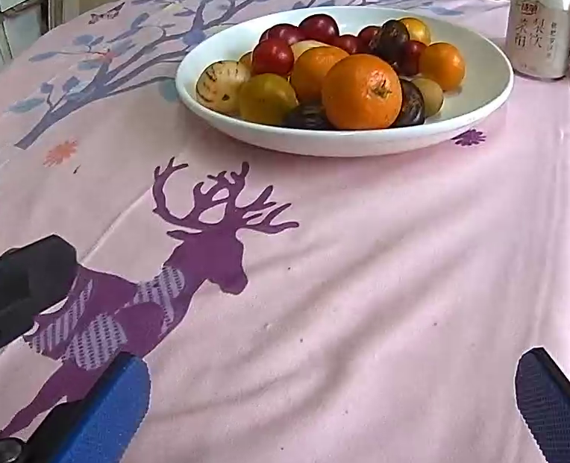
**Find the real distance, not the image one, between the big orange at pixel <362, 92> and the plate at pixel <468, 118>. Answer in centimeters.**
The big orange at pixel <362, 92> and the plate at pixel <468, 118> are 7.0 cm apart.

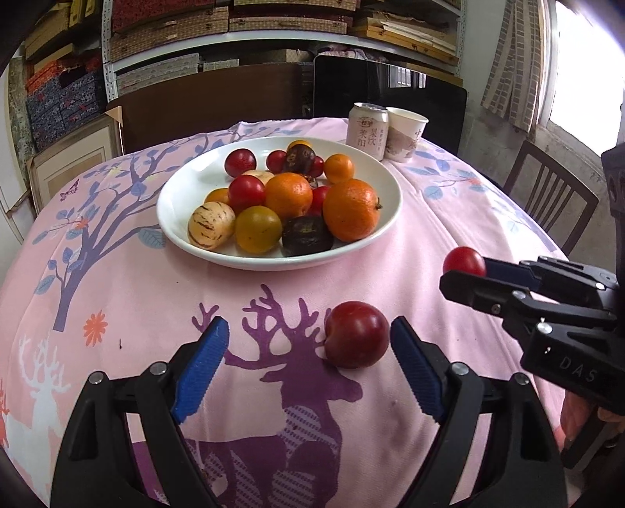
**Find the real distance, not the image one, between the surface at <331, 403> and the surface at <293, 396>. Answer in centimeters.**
The surface at <331, 403> and the surface at <293, 396> are 2.3 cm apart.

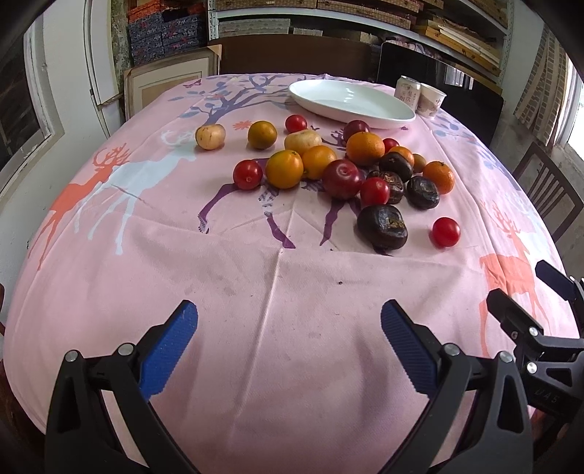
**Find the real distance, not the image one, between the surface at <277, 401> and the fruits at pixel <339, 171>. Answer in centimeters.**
The surface at <277, 401> and the fruits at pixel <339, 171> are 18.7 cm apart.

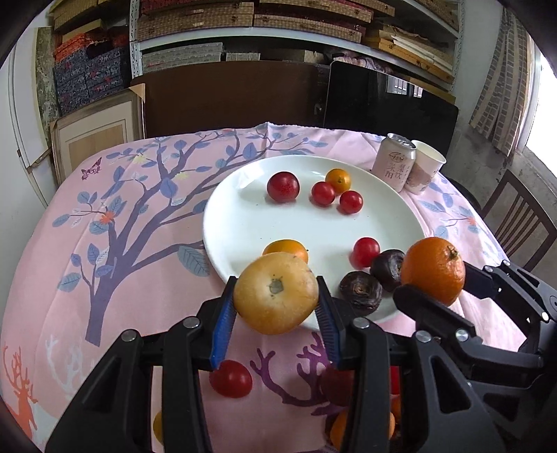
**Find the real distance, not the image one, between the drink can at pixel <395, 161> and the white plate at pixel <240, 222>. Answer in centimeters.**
The drink can at pixel <395, 161> and the white plate at pixel <240, 222> are 25.0 cm apart.

